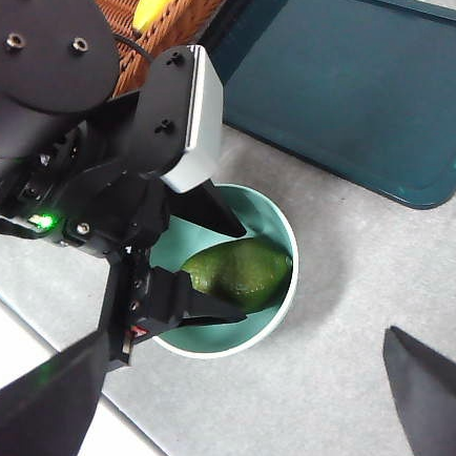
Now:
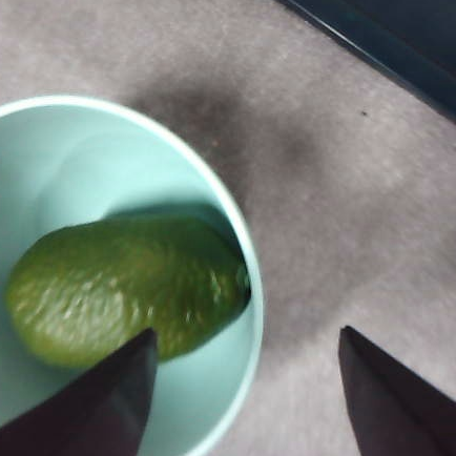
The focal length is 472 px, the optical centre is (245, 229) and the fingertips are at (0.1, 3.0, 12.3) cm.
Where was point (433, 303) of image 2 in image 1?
[391, 282]
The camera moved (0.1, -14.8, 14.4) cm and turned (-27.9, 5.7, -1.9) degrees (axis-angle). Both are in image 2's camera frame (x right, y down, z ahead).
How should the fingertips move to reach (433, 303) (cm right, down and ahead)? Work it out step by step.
Match in image 1: (391, 282)
Lens distortion: small
With the camera's turn undone = (391, 282) rotated by (27.9, -5.7, 1.9) degrees = (350, 49)
Disparity in y = 49 - 303 = -254 px
Pixels from centre = 49 - 229 = -180 px
Depth = (focal length * move down - pixels from centre * move ahead) / disparity = (472 * (-14.8) - (-180) * 14.4) / (-254) = (-6985.6 - (-2592)) / (-254) = -4393.6 / (-254) = 17.3 cm
Right of the camera = (x - centre x) * depth / focal length = (433 - 245) * 17.3 / 472 = 6.9 cm
Down from the camera = (y - centre y) * depth / focal length = (303 - 229) * 17.3 / 472 = 2.7 cm
From the fingertips = (right, down, depth) - fingertips = (6.9, 2.7, 17.3) - (0.1, 3.0, 12.3) = (6.8, -0.3, 5.0) cm
Would closing now pinch that exact spot? no
